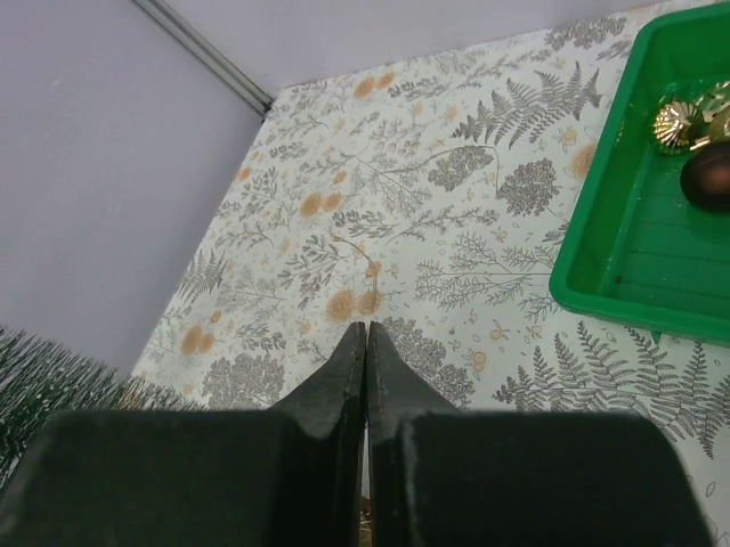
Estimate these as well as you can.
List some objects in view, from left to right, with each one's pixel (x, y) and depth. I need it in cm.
green plastic tray: [634, 252], 33.7 cm
shiny gold ornament: [676, 124], 32.9 cm

